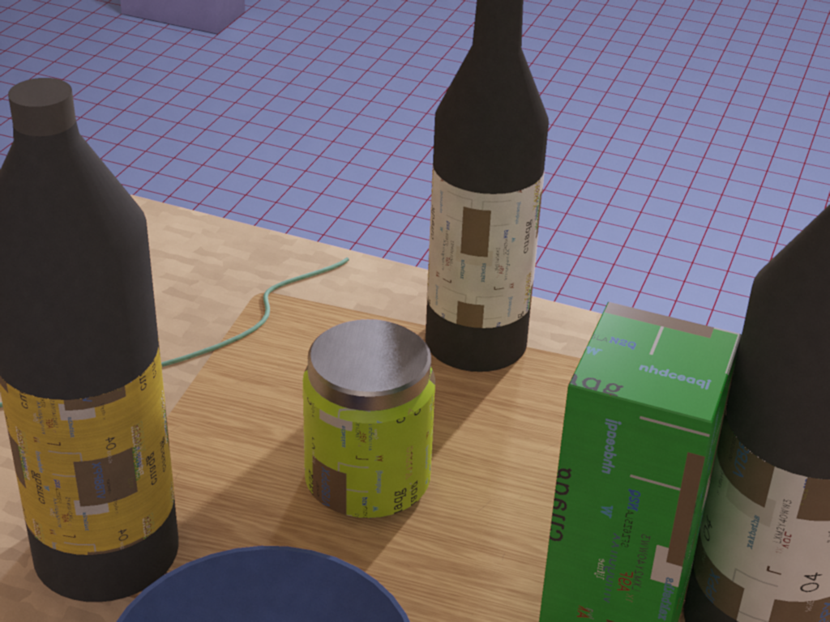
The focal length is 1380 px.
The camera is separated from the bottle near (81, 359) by 70.9 cm.
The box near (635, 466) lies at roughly 68.5 cm from the camera.
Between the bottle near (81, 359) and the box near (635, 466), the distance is 28.5 cm.
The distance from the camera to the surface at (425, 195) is 245.9 cm.
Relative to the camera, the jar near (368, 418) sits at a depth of 82.2 cm.
